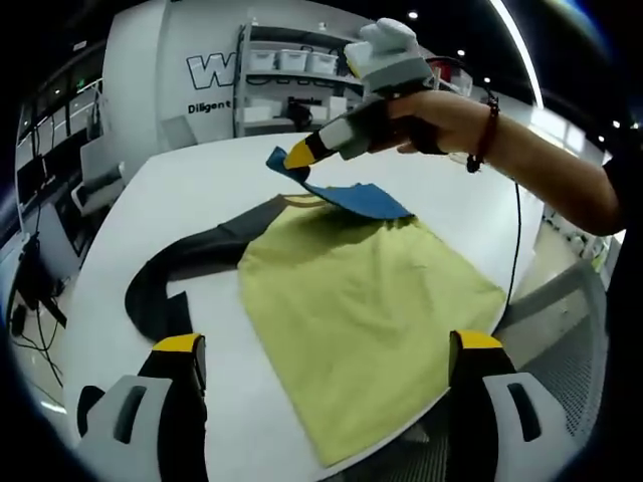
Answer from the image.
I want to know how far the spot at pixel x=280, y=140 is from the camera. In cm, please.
I'd say 90.9 cm.
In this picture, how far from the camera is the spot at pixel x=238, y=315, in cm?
Maybe 21.5 cm.
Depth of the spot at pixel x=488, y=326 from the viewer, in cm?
About 21.7 cm from the camera.
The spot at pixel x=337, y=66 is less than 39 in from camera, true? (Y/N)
N
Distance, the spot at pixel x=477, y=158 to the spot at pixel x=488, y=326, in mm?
Just about 227 mm.
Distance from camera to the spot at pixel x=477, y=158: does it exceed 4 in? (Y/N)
Y
